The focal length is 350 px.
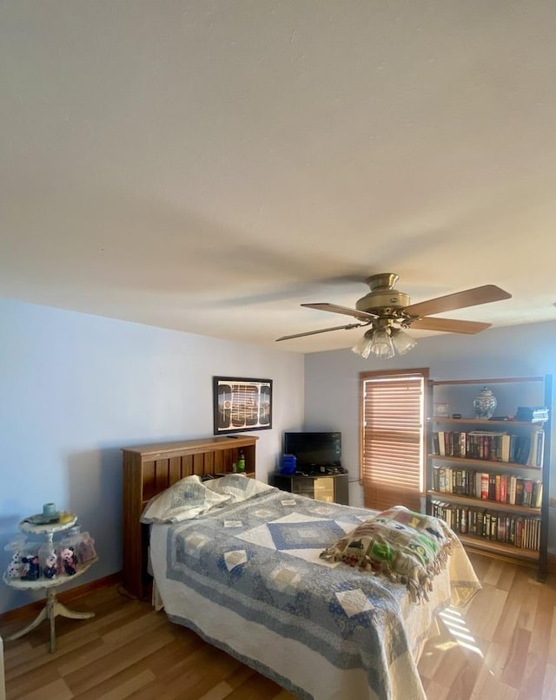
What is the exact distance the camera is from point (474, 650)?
7.10ft

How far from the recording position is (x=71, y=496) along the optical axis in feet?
8.91

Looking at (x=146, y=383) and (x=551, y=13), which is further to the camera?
(x=146, y=383)

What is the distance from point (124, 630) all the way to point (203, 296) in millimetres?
2321

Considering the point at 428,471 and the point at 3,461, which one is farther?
the point at 428,471

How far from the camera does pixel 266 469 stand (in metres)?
4.44

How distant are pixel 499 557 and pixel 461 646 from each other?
1.46 m

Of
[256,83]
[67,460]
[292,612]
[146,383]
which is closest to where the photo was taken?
[256,83]

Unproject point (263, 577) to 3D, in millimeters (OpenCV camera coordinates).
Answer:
(-80, 1268, 1934)

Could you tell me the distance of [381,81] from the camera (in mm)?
768

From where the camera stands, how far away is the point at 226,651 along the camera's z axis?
2064 mm

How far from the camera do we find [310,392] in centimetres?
509

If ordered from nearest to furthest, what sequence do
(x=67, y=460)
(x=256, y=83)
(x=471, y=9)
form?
(x=471, y=9)
(x=256, y=83)
(x=67, y=460)

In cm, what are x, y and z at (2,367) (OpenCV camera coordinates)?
(-192, 12, 242)

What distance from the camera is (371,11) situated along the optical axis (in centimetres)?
63

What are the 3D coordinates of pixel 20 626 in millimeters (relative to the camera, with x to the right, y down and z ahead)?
(-1740, 1872, 2344)

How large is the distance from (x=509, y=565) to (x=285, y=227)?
147 inches

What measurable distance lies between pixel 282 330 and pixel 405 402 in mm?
1798

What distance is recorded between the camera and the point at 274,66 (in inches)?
28.9

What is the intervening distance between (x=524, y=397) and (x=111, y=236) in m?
3.73

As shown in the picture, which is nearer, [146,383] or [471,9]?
[471,9]

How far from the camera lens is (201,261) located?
1.74 metres

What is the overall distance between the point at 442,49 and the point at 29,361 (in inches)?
115
